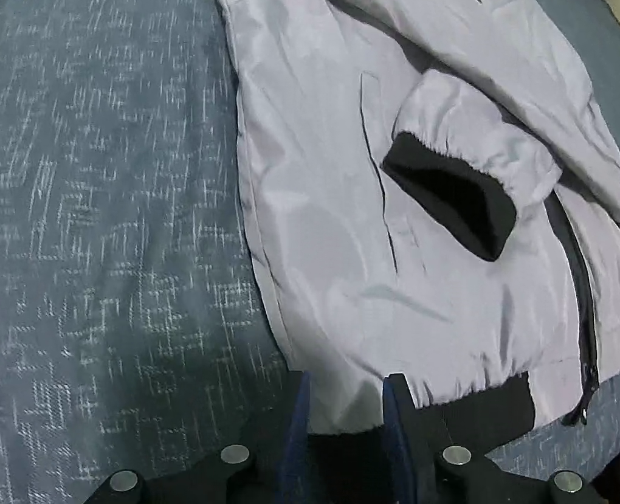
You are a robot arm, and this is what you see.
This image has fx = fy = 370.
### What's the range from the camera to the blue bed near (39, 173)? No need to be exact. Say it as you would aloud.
sixteen centimetres

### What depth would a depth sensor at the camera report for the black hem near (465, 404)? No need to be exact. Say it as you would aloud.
seventeen centimetres

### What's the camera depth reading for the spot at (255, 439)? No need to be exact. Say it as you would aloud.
eight centimetres

